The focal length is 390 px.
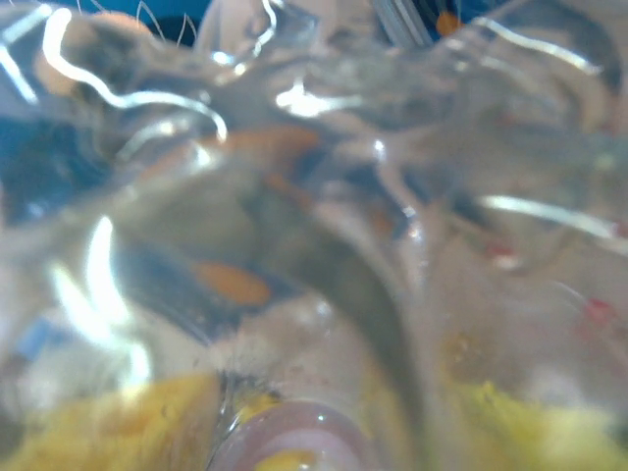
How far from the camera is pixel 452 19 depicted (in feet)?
1.999
